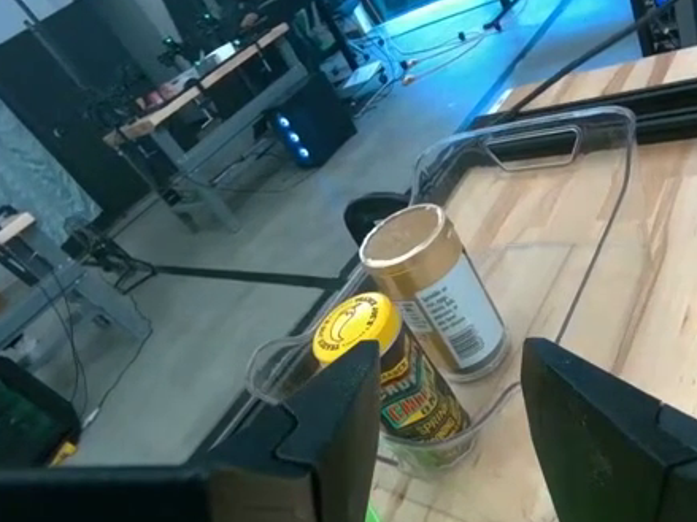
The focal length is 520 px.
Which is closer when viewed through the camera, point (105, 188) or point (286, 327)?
point (286, 327)

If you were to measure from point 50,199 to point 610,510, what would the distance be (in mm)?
5505

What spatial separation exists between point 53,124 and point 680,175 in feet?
17.731

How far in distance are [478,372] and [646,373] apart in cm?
10.3

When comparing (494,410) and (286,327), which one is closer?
(494,410)

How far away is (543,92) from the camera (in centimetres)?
64.2

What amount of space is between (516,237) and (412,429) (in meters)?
0.226

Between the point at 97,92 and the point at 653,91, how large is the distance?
4.243m

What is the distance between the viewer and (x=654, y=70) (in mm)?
530

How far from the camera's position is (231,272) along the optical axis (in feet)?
10.235

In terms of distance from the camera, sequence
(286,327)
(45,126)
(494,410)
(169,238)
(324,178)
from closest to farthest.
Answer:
(494,410), (286,327), (324,178), (169,238), (45,126)

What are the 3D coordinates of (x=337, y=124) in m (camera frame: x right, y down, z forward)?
(-0.069, -1.000, 3.834)

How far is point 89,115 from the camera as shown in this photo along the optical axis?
390.1 cm

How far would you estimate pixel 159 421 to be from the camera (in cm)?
229.0

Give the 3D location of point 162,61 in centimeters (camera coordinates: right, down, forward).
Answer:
(-127.7, -139.3, 378.1)

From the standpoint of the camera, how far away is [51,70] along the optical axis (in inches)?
187.22

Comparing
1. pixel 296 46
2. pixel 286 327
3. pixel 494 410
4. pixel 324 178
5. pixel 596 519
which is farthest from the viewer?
pixel 296 46

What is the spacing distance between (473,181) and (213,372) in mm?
2027

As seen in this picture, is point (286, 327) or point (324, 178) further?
point (324, 178)

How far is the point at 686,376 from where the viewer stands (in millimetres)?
260

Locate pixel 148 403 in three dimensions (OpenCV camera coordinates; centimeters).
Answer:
(-90.4, 65.5, 245.3)

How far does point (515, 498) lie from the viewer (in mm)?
265

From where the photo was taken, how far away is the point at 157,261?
4.025 meters
